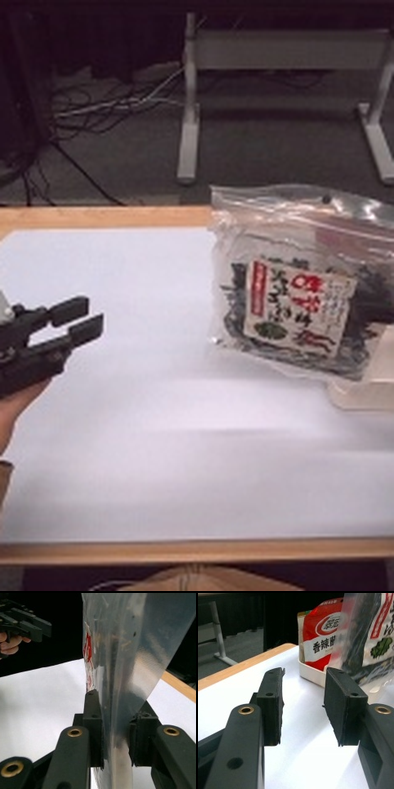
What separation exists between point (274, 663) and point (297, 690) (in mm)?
158

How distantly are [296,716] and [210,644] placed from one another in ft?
7.39

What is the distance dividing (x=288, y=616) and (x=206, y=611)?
3.826ft

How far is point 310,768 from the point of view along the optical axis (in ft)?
0.95

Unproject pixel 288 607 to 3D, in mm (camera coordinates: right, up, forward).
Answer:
(-53, 633, 1331)

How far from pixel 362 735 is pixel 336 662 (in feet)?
0.51

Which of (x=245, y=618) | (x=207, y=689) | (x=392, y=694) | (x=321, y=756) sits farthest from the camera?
(x=245, y=618)

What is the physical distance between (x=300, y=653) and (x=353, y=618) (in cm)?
29.1

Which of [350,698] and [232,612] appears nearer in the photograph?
[350,698]

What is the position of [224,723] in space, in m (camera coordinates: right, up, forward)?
(-0.144, -0.067, 0.352)

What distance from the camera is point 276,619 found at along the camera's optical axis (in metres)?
1.40

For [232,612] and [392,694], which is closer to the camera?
[392,694]

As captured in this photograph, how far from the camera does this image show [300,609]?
1312 millimetres

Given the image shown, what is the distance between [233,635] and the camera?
2473 millimetres

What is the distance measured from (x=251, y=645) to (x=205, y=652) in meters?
0.56

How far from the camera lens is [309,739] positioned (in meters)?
0.34

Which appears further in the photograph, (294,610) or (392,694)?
(294,610)

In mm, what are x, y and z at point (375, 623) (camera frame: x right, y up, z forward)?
(93, 79, 207)

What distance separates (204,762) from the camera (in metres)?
0.06

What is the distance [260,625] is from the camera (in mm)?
2792

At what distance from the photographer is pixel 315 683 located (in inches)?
19.15

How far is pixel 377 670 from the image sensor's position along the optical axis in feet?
0.86

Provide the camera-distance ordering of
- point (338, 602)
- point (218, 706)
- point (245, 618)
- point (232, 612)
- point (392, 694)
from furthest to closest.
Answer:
point (245, 618), point (232, 612), point (392, 694), point (218, 706), point (338, 602)
